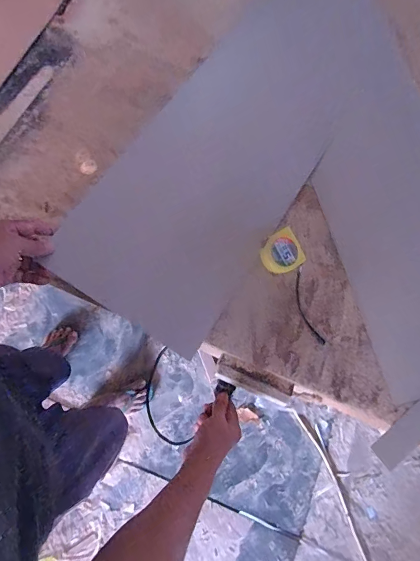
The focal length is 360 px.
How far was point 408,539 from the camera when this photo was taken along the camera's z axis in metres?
1.179

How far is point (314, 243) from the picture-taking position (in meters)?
0.625

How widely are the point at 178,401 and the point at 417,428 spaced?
34.05 inches

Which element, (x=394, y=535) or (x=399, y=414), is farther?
(x=394, y=535)

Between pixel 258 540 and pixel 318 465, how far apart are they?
303 millimetres

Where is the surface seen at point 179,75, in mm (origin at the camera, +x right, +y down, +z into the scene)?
(-59, -393, 692)

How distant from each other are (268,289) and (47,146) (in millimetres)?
468

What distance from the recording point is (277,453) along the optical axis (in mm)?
1238

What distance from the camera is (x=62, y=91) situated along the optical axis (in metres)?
0.676

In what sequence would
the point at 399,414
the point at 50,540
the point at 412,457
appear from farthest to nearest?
the point at 412,457 → the point at 50,540 → the point at 399,414

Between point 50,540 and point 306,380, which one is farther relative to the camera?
point 50,540

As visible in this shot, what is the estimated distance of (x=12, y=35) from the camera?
0.698 metres

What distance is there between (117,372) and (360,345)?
0.933 metres

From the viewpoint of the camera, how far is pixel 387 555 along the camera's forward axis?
1.171m

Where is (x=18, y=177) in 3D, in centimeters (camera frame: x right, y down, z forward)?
(-33.3, -17.9, 62.9)

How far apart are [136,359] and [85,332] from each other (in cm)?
20.9

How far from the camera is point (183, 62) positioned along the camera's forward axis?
698 mm

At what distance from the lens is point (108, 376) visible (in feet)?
4.212

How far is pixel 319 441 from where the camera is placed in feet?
4.087

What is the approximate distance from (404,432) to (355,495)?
2.744 feet

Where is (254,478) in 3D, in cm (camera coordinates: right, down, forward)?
(15.0, 66.4, 121.1)

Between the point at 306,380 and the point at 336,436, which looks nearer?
the point at 306,380

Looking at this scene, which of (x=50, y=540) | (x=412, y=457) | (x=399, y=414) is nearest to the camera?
(x=399, y=414)
